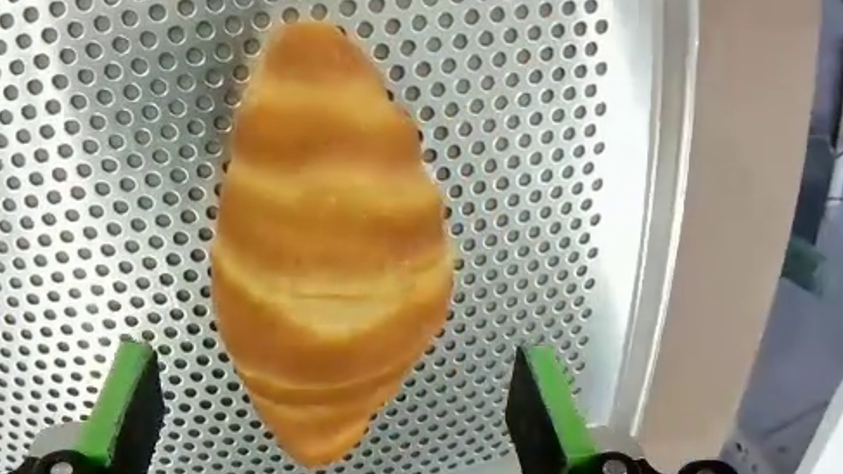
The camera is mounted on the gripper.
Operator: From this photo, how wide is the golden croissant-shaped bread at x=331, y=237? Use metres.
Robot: approximately 0.064 m
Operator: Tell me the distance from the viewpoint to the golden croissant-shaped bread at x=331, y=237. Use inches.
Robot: approximately 5.9 in
